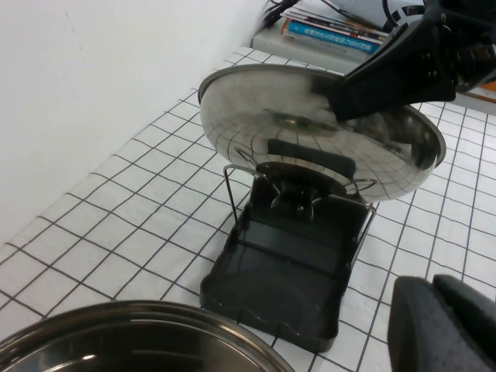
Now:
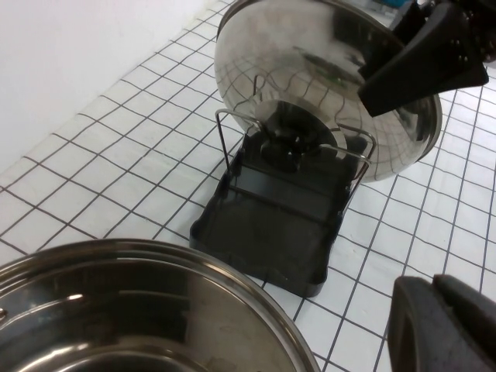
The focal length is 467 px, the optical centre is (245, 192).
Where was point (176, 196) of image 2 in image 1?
[186, 251]
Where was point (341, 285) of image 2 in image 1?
[353, 339]
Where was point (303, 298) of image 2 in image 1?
[315, 354]
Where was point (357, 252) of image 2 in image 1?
[368, 304]
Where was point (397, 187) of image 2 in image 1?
[405, 237]
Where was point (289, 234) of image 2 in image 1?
[299, 287]
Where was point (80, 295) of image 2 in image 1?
[95, 355]
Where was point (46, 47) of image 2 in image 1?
[62, 113]
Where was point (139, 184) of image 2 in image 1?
[150, 240]
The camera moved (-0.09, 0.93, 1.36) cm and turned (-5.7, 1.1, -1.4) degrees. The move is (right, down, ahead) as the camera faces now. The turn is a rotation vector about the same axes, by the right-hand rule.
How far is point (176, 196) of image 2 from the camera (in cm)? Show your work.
In image 1: (186, 251)
Lens distortion: small
Corrected for the turn = (186, 251) rotated by (5.7, -1.1, 1.4) degrees = (176, 203)
Disparity in y = 203 − 196 = 7 px, too small to triangulate
Estimated depth ≈ 57.5 cm
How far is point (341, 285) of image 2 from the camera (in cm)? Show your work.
In image 1: (353, 339)
Lens distortion: small
Corrected for the turn = (353, 339) rotated by (5.7, -1.1, 1.4) degrees = (338, 291)
Disparity in y = 291 − 285 = 6 px, too small to triangulate
Estimated depth ≈ 48.8 cm
